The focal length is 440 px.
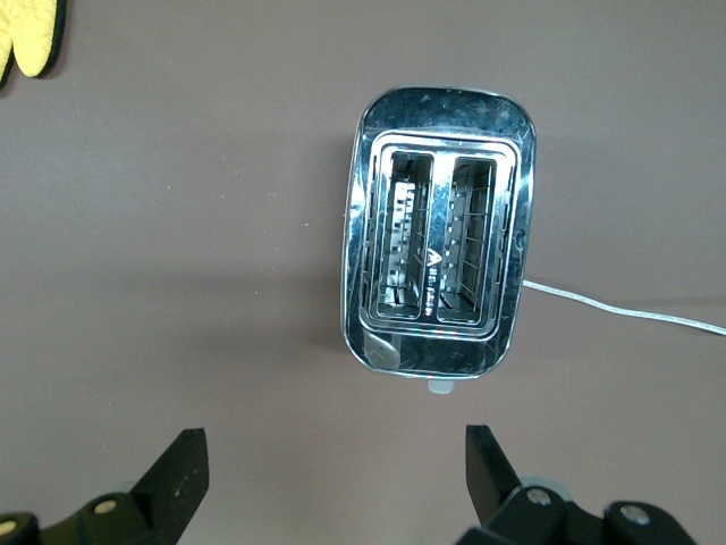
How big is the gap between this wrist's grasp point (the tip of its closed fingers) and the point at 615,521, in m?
0.095

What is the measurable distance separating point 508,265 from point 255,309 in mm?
335

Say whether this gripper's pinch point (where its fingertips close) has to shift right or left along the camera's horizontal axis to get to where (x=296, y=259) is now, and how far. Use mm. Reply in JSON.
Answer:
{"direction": "left", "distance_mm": 77}

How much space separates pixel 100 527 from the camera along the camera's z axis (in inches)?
3.82

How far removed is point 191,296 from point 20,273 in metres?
0.231

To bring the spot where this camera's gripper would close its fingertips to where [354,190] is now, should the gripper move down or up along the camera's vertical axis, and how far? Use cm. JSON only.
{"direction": "up", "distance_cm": 13.0}

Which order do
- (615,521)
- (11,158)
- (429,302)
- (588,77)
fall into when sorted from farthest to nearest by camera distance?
(11,158) → (588,77) → (429,302) → (615,521)

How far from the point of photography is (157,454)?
0.601 metres

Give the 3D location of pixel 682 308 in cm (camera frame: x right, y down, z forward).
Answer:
(39.8, 4.3, 54.7)

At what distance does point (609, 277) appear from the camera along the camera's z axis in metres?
0.546

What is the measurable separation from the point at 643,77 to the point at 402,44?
28.9 cm

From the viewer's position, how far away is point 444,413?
0.578 metres

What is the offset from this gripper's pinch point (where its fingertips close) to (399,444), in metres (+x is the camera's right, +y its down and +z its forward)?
(0.057, 0.168, 0.422)

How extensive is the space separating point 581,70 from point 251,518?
72.2 cm

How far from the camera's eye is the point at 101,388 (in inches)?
23.32

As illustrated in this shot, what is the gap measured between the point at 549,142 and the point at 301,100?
1.004ft

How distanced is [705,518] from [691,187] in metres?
0.437

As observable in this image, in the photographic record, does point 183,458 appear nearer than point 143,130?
Yes

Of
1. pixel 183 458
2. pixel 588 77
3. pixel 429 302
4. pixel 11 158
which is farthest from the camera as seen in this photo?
pixel 11 158

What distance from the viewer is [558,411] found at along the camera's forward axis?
1.872ft

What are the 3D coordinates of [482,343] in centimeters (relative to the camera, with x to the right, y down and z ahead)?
(10.1, 5.9, 37.7)

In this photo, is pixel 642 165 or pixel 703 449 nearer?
pixel 642 165

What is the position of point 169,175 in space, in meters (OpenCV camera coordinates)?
(-0.248, -0.125, 0.552)

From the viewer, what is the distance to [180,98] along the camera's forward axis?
0.539m

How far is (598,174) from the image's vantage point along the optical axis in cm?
53.1

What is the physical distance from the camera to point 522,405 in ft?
1.876

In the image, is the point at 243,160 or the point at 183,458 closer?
the point at 183,458
